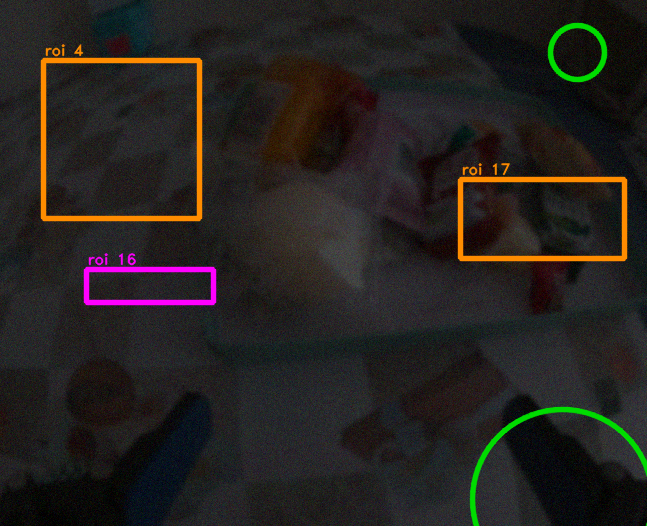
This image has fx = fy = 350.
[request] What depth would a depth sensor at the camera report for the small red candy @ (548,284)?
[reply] 0.178 m
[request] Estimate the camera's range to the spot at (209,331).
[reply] 0.154 m
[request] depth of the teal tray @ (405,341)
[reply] 0.166 m
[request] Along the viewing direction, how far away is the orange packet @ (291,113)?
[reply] 0.185 m
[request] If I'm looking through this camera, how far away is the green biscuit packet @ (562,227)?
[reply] 0.193 m
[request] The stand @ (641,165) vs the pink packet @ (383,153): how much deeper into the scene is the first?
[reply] 0.097 m
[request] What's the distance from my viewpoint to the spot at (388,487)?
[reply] 0.140 m
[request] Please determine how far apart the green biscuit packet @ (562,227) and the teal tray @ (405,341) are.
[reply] 0.137 m
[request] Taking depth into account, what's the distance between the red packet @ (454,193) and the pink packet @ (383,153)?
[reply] 0.047 m
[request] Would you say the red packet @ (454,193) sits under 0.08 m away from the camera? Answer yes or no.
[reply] no
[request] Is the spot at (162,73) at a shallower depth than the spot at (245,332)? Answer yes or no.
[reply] no
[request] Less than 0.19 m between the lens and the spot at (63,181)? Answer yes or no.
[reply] no
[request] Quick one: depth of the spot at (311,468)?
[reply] 0.146 m
